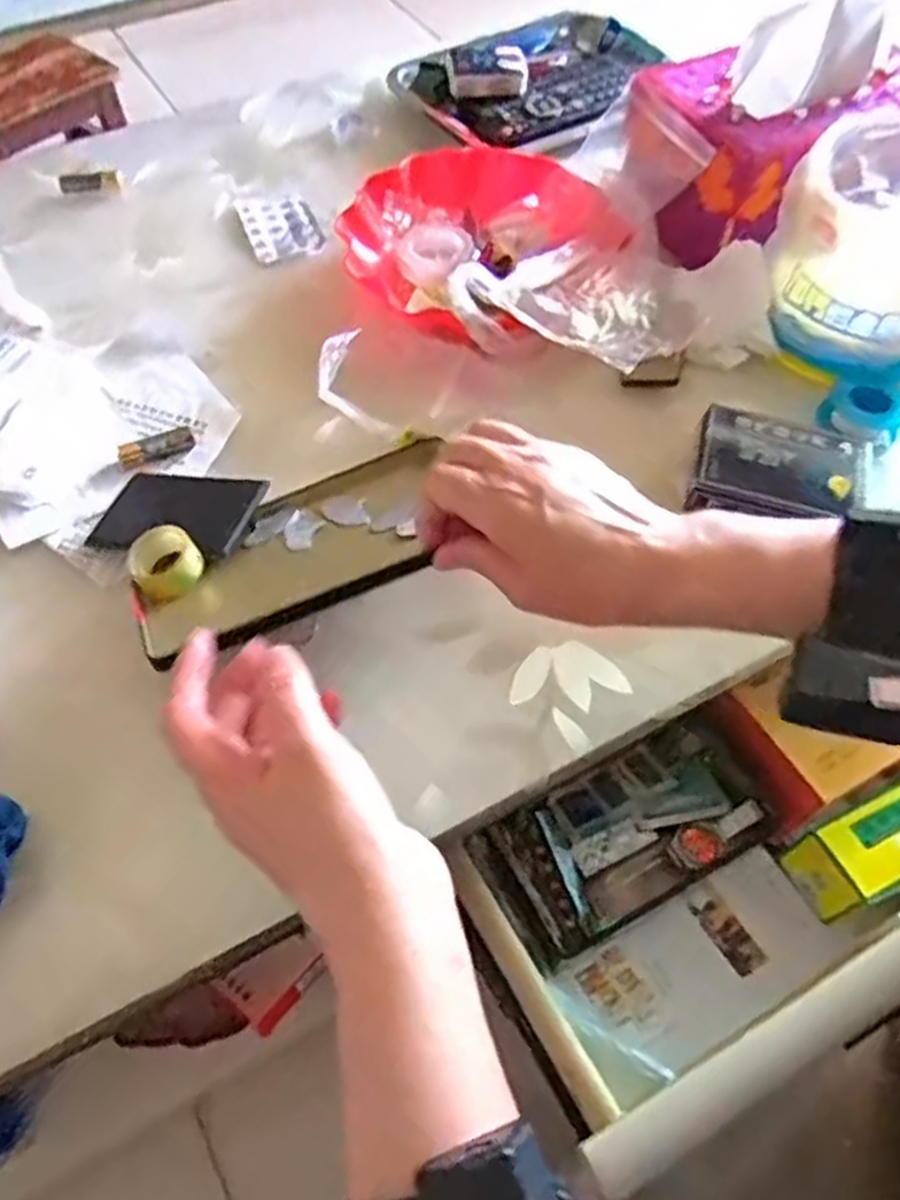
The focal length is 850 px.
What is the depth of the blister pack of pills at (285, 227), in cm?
67.8
